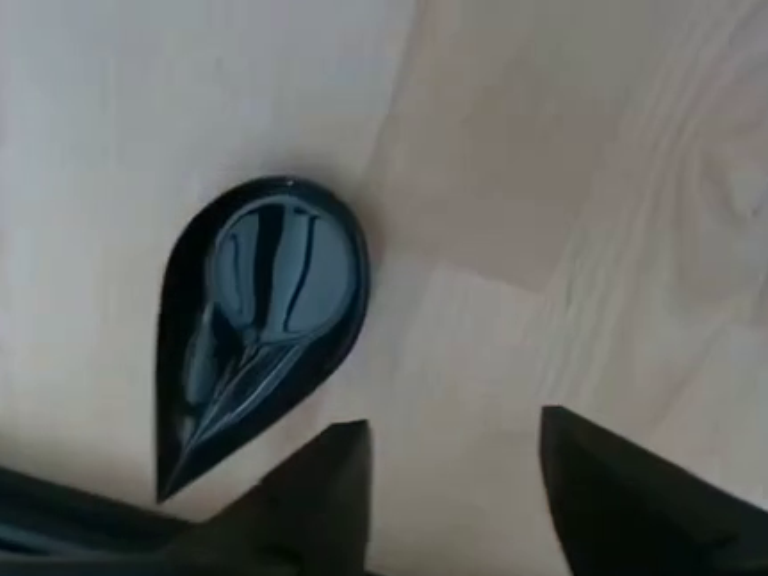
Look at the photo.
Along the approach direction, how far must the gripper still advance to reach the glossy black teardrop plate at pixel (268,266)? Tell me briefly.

Close to 1.8 inches.

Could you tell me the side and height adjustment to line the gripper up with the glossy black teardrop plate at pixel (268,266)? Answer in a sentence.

Slide 1.7 inches to the left and 0.8 inches up.

